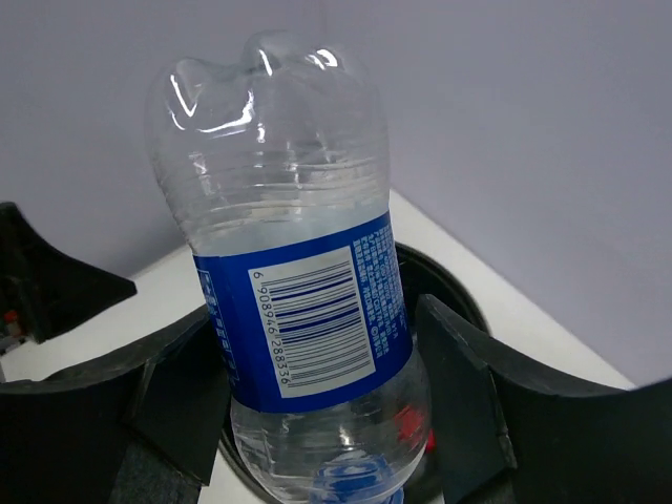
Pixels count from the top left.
closer one (pixel <516, 354>, pixel <517, 467>) ... Pixel <517, 467>.
closer one (pixel <552, 48>, pixel <132, 128>) ... Pixel <552, 48>.
closer one (pixel <188, 480>, pixel <138, 427>) ... Pixel <138, 427>.
